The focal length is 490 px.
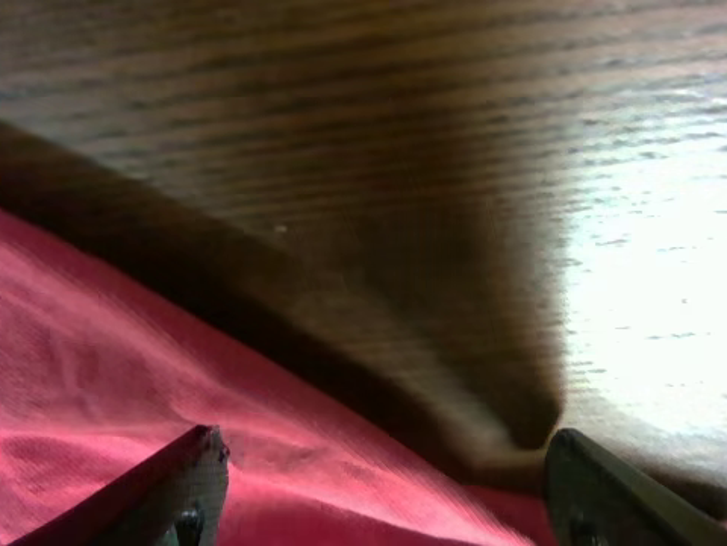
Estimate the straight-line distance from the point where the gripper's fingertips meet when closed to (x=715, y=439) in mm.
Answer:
67

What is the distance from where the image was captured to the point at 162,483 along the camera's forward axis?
0.070m

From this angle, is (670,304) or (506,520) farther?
(506,520)

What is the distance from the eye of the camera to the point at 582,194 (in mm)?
68

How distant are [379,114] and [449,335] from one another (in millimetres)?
39

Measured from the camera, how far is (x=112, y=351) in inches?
3.29

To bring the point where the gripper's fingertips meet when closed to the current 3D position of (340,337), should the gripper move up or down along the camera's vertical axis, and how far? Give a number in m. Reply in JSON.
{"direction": "up", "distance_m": 0.023}

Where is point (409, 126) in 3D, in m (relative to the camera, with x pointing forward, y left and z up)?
(0.064, -0.006, 0.019)

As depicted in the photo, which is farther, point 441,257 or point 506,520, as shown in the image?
point 506,520

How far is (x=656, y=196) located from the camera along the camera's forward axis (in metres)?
0.068

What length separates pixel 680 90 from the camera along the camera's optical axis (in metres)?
0.060

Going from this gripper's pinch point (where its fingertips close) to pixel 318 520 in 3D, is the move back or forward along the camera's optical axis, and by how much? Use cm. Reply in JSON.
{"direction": "forward", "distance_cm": 2.0}

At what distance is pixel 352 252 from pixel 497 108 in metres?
0.029

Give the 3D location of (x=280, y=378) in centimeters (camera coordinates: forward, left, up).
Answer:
(8.5, 1.4, -1.8)

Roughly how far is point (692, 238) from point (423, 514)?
7.0cm

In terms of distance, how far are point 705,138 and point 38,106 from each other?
88mm

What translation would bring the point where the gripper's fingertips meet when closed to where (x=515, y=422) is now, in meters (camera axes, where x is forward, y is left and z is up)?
(0.000, -0.026, 0.005)

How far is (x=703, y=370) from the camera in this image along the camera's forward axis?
0.280ft

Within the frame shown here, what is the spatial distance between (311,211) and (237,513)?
0.081 m

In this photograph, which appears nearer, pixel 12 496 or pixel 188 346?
pixel 188 346

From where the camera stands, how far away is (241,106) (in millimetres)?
64

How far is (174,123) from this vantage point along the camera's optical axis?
66 mm

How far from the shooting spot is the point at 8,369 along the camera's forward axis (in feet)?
0.288

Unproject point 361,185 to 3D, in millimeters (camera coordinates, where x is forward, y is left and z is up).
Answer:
(69, 0, 12)

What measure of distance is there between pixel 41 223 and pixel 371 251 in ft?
0.164
